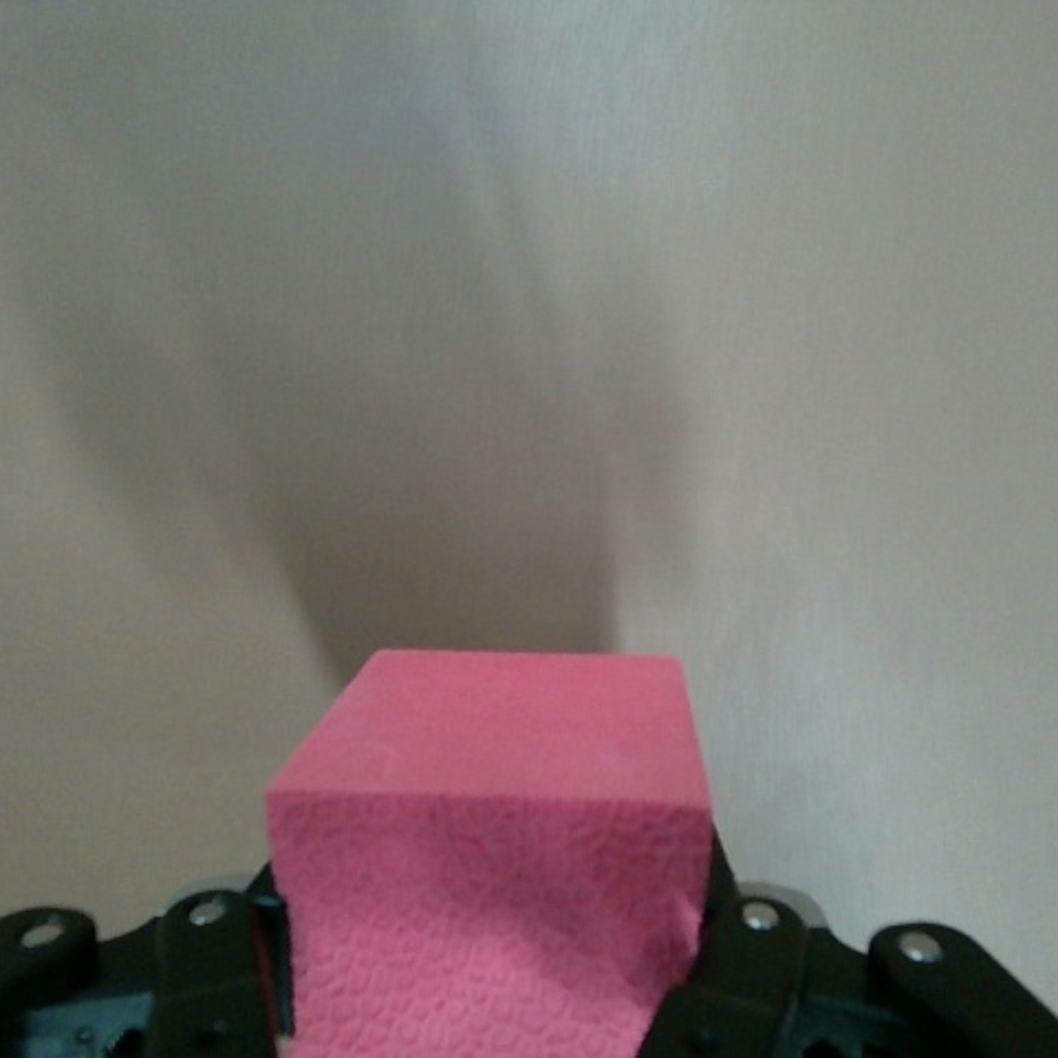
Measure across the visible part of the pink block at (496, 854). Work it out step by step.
True size ~ 5.8 cm
Opposite edges: (274, 854), (708, 854)
Size in the image = 708 - 274 = 434 px
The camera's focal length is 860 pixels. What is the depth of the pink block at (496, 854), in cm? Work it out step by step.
Distance from the camera = focal length * true size / size in the image = 860 * 5.8 / 434 = 11.5 cm
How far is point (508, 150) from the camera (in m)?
0.184
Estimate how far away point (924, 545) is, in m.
0.199
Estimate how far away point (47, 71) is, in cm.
18.4
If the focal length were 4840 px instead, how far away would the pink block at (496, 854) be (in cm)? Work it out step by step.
Distance from the camera = focal length * true size / size in the image = 4840 * 5.8 / 434 = 64.7 cm
